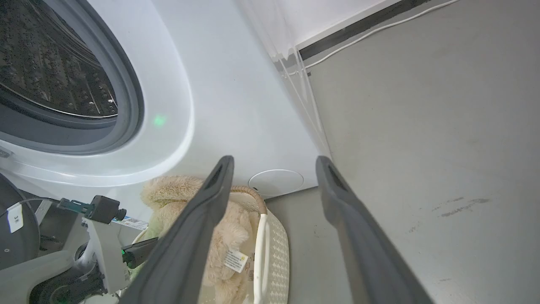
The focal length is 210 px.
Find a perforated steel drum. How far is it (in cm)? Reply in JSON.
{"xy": [54, 63], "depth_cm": 42.4}
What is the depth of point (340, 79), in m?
0.638
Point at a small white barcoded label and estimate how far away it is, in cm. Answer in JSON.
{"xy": [236, 259], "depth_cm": 36.0}
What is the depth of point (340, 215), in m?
0.078
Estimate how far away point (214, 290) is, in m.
0.337
